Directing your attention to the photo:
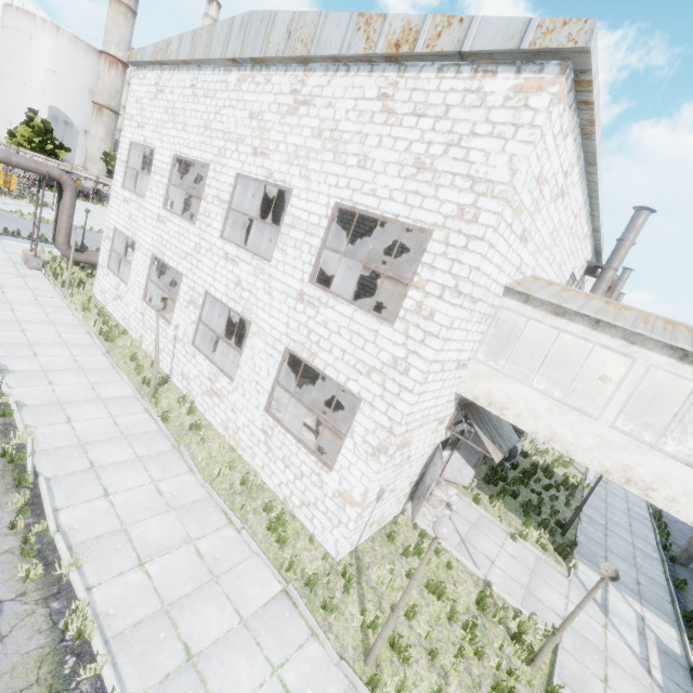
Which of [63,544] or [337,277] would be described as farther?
[337,277]

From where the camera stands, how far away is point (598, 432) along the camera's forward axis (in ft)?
24.6

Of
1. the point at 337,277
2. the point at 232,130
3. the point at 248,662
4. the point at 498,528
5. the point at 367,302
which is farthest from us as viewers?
the point at 337,277

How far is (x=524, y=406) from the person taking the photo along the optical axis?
8.37 meters

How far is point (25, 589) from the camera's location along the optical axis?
5.73 meters

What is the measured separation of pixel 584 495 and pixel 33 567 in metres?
20.7

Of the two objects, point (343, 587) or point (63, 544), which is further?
point (343, 587)

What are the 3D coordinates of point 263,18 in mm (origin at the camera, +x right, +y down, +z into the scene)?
(-2353, -9305, 9844)

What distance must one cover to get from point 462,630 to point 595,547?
9.01 metres

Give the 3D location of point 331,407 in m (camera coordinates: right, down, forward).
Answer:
(-0.65, 2.70, 15.29)

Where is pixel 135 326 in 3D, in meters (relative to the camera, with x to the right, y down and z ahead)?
(-9.33, -0.89, 15.34)

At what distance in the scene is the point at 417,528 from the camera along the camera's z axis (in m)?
10.4

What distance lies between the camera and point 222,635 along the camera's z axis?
6.14m

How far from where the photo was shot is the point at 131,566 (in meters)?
6.64

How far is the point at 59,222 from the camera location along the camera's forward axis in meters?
18.7

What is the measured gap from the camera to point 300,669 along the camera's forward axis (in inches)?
240

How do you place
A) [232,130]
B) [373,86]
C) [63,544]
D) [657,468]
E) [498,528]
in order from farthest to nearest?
[498,528], [232,130], [373,86], [657,468], [63,544]

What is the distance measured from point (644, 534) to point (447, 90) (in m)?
20.1

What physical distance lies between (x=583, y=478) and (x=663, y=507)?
15.2m

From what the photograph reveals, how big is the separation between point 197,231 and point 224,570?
10.6 metres

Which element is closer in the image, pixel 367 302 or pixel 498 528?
pixel 498 528

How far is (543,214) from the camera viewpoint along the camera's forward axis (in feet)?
26.8

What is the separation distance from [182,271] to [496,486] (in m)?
15.4
